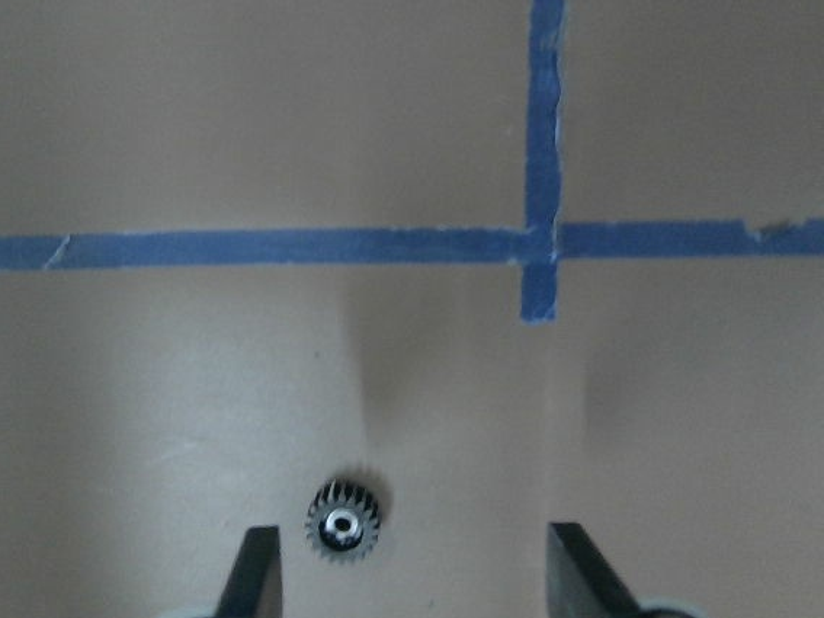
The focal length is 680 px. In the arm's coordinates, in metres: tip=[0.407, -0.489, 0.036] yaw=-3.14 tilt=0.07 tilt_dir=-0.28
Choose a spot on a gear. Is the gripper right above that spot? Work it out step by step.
Gear: at (345, 521)
Going straight down, the gripper lands at: (411, 494)
Error right in the image ≈ -0.020 m
Error up in the image ≈ -0.008 m
Image right, in the arm's axes = (cos(yaw), sin(yaw)) = (cos(-3.14), sin(-3.14)) = (-1.000, -0.002)
Image up, in the arm's axes = (-sin(yaw), cos(yaw)) = (0.002, -1.000)
Move = error right × image right + error up × image up = -0.020 × (-1.000, -0.002) + (-0.008) × (0.002, -1.000) = (0.020, 0.008) m
New position = tip + move = (0.407, -0.489) + (0.020, 0.008) = (0.427, -0.481) m
Length of the move = √(0.020² + 0.008²) = 0.022 m
Lined up (within 0.02 m)? 0.022 ≥ 0.02, so no
